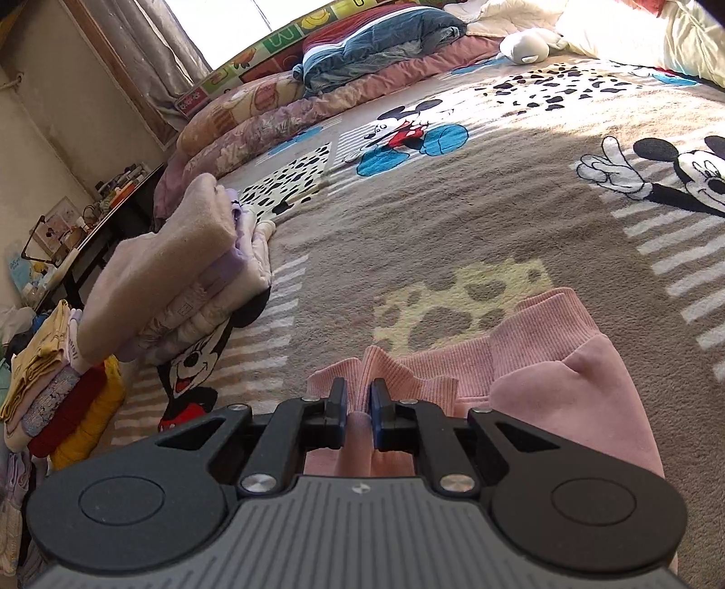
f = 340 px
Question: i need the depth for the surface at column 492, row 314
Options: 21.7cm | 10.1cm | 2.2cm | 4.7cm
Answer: 21.7cm

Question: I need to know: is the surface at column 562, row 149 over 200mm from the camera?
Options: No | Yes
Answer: Yes

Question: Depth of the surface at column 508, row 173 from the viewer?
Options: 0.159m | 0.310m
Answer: 0.310m

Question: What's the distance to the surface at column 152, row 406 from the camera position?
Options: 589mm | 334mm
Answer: 334mm

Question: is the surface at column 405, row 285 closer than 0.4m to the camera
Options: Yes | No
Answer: Yes

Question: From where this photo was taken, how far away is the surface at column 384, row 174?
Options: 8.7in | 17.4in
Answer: 17.4in

